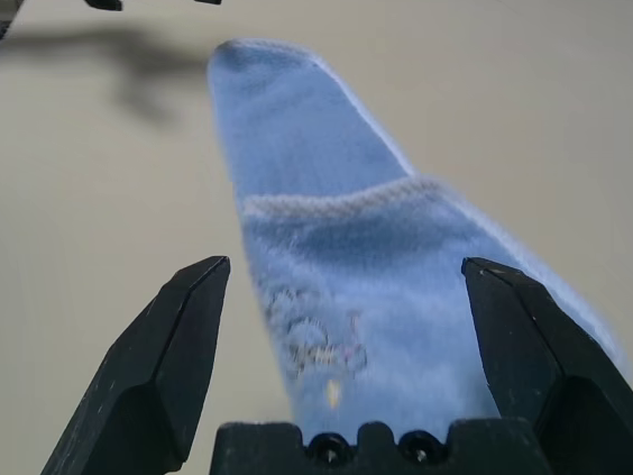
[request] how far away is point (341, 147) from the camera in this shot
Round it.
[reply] 29 centimeters
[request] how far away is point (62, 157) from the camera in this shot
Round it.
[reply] 26 centimeters
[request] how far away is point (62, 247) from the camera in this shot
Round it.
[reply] 21 centimeters
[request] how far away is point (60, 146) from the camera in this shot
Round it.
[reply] 27 centimeters
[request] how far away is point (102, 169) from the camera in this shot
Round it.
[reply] 26 centimeters
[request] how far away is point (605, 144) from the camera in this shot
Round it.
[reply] 34 centimeters
